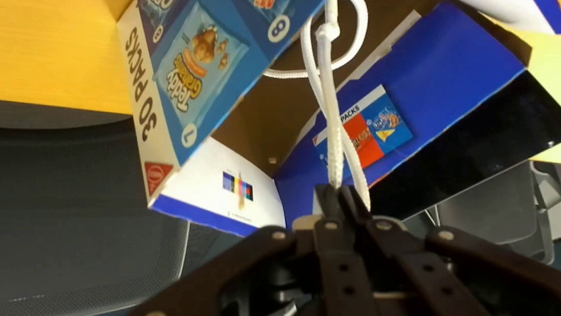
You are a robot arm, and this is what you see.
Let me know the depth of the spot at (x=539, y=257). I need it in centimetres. Depth: 160.1 centimetres.
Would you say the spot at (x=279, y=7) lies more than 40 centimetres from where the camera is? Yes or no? no
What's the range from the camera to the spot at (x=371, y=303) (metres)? About 0.084 metres from the camera.
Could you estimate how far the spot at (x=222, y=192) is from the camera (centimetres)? The depth is 30.0 centimetres.
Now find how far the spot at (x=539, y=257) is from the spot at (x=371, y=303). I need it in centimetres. About 188.7 centimetres apart.
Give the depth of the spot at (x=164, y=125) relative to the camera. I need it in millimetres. About 244 millimetres from the camera.
